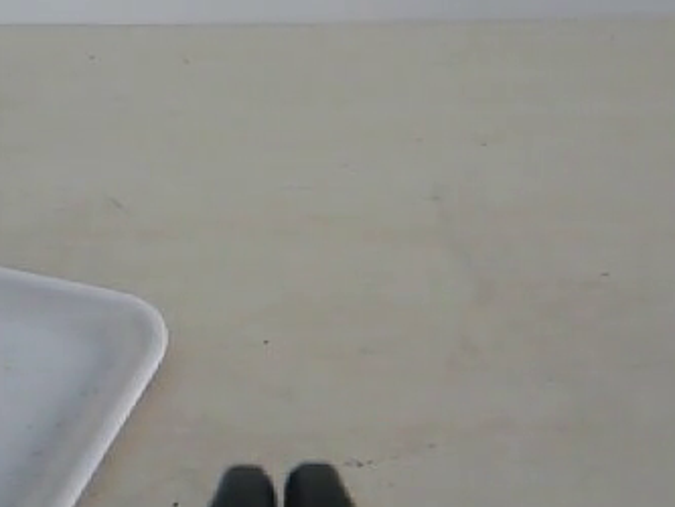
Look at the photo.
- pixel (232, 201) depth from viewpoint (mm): 489
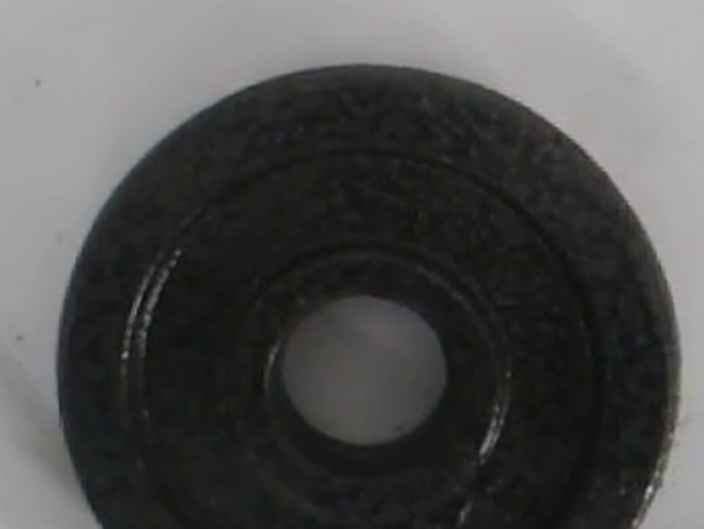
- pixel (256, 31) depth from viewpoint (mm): 155
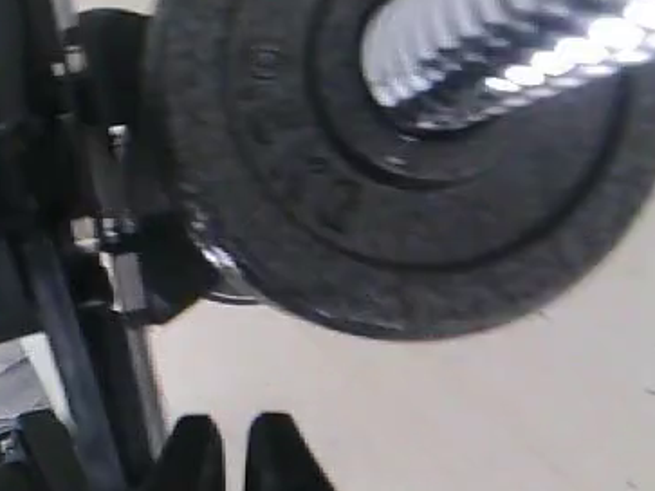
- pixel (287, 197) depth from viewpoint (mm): 135
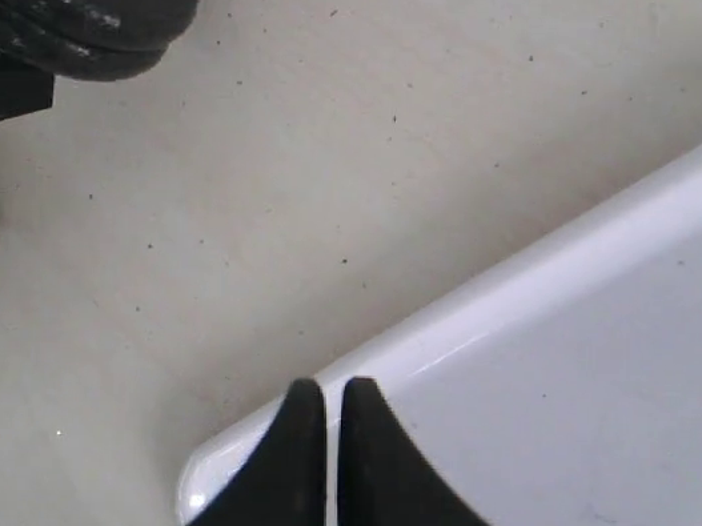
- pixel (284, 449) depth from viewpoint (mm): 90
